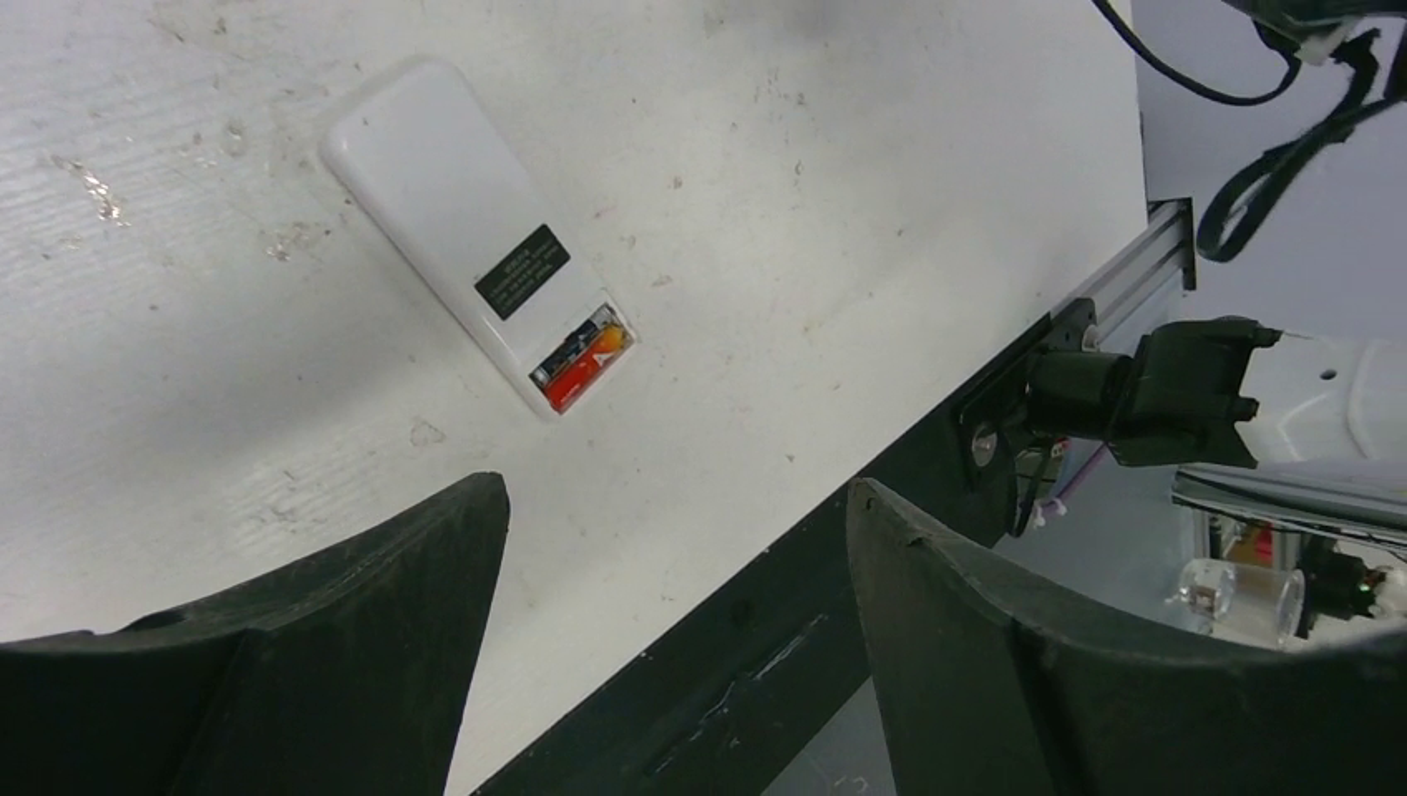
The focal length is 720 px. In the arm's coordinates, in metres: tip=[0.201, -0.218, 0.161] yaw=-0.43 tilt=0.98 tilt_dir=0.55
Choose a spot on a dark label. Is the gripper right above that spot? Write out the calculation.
Dark label: at (520, 274)
Going straight down, the gripper lands at: (429, 410)
Error right in the image ≈ 0.029 m
Error up in the image ≈ 0.050 m
Image right, in the arm's axes = (cos(yaw), sin(yaw)) = (cos(-0.43), sin(-0.43)) = (0.909, -0.417)
Image up, in the arm's axes = (-sin(yaw), cos(yaw)) = (0.417, 0.909)
Move = error right × image right + error up × image up = 0.029 × (0.909, -0.417) + 0.050 × (0.417, 0.909) = (0.047, 0.033) m
New position = tip + move = (0.201, -0.218) + (0.047, 0.033) = (0.248, -0.185) m
Distance to move = √(0.047² + 0.033²) = 0.057 m
Lined up (within 0.02 m)? 0.057 ≥ 0.02, so no
